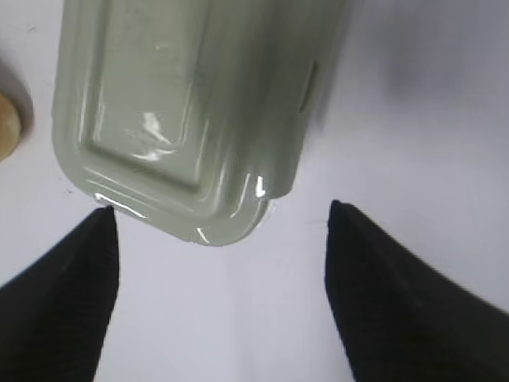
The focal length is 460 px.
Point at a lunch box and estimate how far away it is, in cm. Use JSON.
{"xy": [196, 75], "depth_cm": 16.0}
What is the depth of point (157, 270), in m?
0.26
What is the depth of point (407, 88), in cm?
18.6
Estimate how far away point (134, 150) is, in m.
0.18
